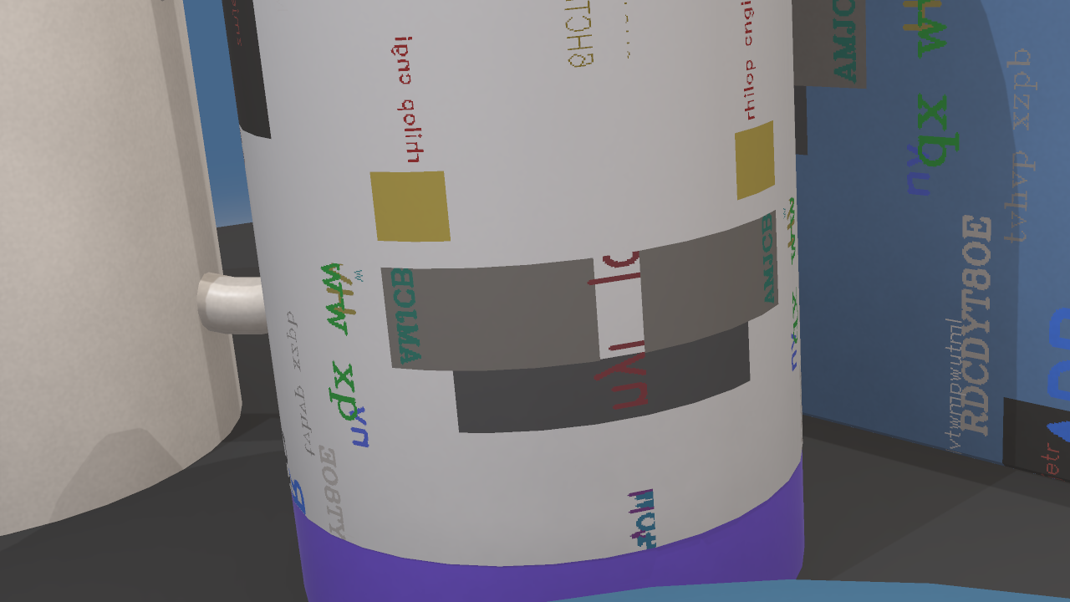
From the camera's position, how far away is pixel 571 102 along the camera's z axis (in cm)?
13.9

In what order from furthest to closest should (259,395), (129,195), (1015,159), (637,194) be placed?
(259,395) > (129,195) > (1015,159) > (637,194)

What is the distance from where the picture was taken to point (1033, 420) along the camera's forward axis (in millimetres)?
198

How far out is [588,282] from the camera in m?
0.14

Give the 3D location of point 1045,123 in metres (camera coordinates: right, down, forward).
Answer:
(0.069, -0.024, 0.185)

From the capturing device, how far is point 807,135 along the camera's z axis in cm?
21.4

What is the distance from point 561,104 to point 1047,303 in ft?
0.29

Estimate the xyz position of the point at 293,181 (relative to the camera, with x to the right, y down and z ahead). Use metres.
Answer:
(-0.027, -0.013, 0.151)

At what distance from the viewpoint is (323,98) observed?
14.4 centimetres

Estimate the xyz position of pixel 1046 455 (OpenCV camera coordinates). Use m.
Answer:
(0.074, 0.022, 0.197)

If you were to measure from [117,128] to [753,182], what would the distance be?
0.11 meters

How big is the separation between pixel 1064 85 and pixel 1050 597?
7.7 cm

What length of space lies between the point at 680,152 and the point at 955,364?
0.265ft

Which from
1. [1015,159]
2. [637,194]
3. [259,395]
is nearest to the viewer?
[637,194]

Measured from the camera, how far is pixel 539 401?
5.80 inches

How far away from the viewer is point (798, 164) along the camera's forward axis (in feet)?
0.71

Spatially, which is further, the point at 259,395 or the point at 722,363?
the point at 259,395

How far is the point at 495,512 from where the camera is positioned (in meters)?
0.15

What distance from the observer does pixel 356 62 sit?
0.14 meters

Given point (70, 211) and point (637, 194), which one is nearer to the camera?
point (637, 194)

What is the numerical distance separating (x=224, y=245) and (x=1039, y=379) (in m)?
0.25

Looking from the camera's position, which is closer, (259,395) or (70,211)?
(70,211)

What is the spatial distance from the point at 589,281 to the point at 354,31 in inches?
1.41
